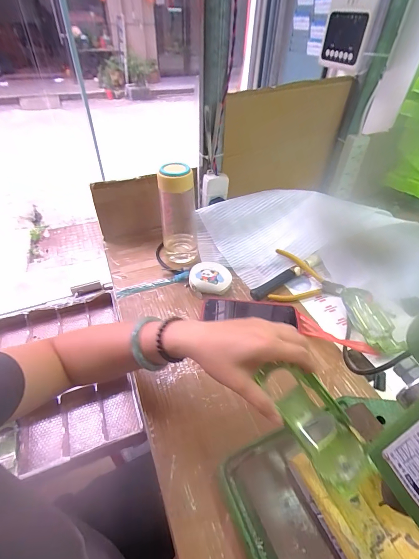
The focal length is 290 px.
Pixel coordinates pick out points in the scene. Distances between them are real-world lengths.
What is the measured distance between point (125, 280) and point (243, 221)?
0.278 meters

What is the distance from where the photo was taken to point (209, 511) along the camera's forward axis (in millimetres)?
324

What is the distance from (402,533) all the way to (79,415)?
63.4 centimetres

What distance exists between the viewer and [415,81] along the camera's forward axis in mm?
703

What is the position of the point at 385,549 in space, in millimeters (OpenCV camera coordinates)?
(155, 238, 259)

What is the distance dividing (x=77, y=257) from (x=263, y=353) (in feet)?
6.521

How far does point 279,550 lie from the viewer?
0.267 m

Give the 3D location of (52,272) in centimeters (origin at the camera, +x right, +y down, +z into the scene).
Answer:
(-100.5, -4.6, 188.2)

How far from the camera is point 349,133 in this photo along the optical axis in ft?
2.378

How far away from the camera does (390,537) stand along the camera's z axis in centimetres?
26.6

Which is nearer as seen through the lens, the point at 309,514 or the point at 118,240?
the point at 309,514

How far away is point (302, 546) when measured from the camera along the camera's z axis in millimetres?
265

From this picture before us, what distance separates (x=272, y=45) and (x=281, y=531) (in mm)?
1290

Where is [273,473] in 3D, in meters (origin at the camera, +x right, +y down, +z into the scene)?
(0.068, 0.205, 0.311)

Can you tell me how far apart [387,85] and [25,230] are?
253.8cm

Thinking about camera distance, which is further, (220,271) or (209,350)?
(220,271)

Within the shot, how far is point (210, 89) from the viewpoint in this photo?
0.539m

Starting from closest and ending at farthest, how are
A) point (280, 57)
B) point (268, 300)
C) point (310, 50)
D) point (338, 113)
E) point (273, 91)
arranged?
point (268, 300)
point (273, 91)
point (338, 113)
point (310, 50)
point (280, 57)

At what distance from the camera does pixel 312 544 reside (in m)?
0.267

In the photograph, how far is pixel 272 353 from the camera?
0.926 feet

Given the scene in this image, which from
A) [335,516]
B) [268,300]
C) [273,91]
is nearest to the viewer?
[335,516]

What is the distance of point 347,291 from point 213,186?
349mm

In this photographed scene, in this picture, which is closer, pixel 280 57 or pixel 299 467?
pixel 299 467
